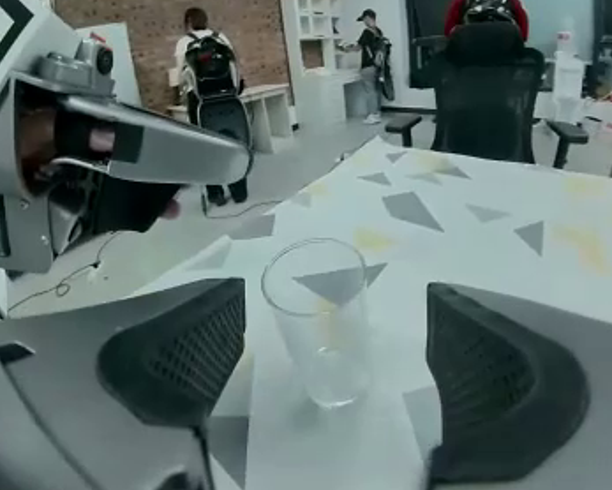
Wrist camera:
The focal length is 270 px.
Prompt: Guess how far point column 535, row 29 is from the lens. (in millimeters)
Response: 1752 mm.

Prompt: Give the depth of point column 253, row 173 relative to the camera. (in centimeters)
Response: 249.9 cm.

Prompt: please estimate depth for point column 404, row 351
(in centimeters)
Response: 23.7 cm.

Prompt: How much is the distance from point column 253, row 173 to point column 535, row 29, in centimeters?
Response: 373.1 cm.

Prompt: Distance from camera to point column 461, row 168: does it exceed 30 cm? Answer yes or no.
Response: Yes.

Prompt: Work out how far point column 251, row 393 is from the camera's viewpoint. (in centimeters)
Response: 23.3 cm.

